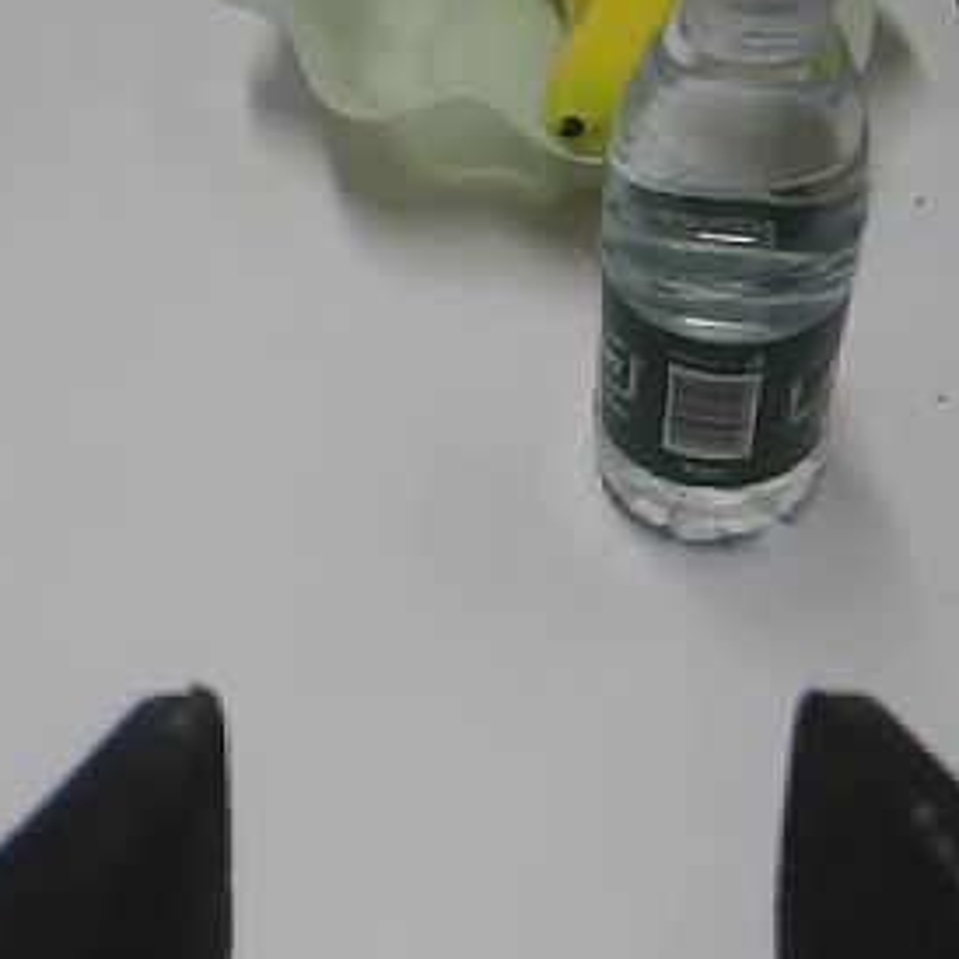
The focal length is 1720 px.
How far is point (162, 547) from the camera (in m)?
0.440
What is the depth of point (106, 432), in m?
0.468
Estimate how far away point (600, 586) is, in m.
0.427
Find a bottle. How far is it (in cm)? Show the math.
Location: (733, 208)
Opposite edges: (608, 188), (865, 214)
Size in pixels = √((865 - 608)² + (214 - 188)²) = 258 px
True size ≈ 5.5 cm
Depth = focal length × true size / size in pixels = 1720 × 5.5 / 258 = 36.7 cm
